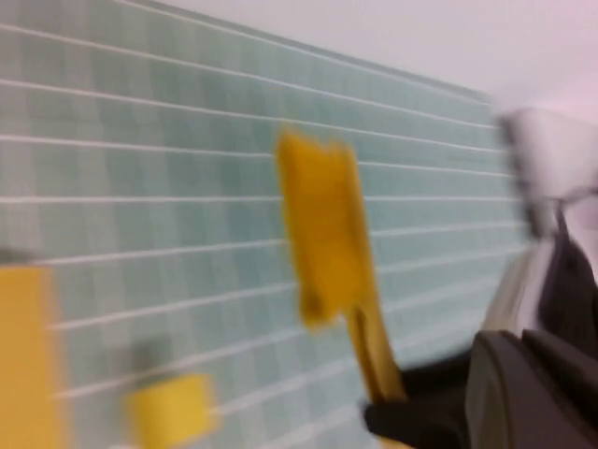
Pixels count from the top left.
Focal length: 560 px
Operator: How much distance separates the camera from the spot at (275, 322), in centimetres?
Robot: 46.2 cm
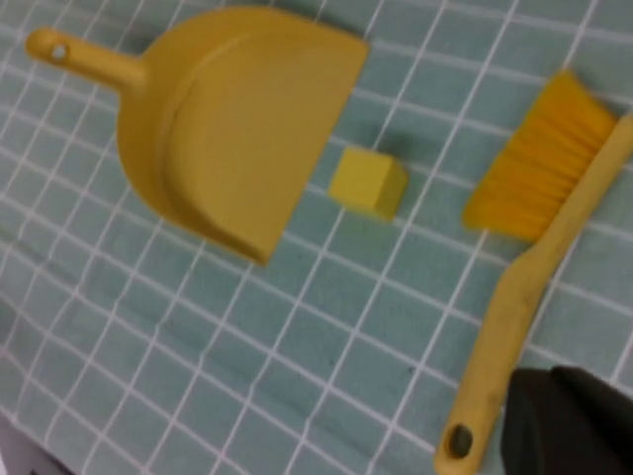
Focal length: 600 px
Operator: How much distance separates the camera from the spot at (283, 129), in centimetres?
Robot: 45.0 cm
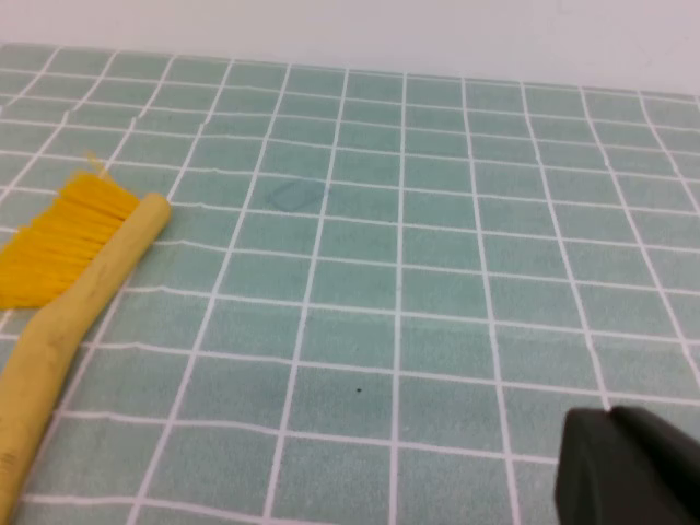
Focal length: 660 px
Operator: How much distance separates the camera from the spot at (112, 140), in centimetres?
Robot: 45.1 cm
